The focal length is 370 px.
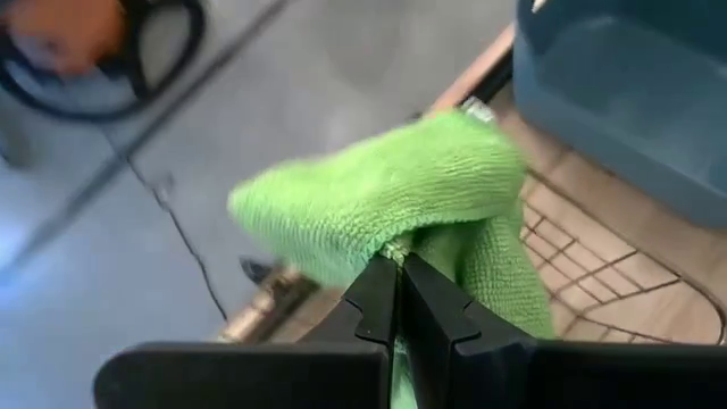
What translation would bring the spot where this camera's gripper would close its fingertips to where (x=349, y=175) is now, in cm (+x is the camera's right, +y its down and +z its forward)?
(-1.5, -2.9, 1.0)

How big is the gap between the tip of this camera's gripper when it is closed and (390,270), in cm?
2.0

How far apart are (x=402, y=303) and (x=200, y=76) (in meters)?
1.870

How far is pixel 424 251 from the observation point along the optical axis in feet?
0.370

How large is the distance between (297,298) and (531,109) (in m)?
0.295

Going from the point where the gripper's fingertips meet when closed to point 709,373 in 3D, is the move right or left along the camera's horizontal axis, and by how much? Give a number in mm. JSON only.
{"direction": "right", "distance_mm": 23}

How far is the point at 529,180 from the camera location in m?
0.362

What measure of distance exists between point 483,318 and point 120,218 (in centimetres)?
180.5

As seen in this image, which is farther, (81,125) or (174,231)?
(81,125)

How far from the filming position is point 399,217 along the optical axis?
104 millimetres

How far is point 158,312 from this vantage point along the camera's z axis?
1368 millimetres

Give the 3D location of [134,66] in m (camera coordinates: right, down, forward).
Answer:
(-1.114, -0.680, 1.754)

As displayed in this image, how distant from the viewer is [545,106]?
32.9 cm

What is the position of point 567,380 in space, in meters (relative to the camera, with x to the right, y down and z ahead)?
(0.020, 0.017, 0.035)

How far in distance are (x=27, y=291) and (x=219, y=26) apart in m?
1.432

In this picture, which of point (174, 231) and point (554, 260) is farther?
point (174, 231)

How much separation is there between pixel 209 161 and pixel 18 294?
98.1 centimetres

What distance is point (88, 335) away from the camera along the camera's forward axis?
1.403 metres

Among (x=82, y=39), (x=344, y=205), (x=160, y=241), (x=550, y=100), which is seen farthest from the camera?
(x=82, y=39)

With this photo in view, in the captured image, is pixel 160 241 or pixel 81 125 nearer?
pixel 160 241

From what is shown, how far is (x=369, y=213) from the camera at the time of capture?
0.104 m

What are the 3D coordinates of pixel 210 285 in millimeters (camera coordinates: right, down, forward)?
(-574, 289, 1356)

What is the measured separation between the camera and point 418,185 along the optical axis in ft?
0.358

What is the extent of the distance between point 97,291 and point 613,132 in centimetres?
176.6

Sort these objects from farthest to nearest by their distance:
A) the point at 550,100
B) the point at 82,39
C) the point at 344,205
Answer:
the point at 82,39
the point at 550,100
the point at 344,205

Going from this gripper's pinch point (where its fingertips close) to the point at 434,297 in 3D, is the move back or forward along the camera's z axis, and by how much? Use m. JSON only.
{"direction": "back", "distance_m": 0.034}

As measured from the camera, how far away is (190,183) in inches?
59.58
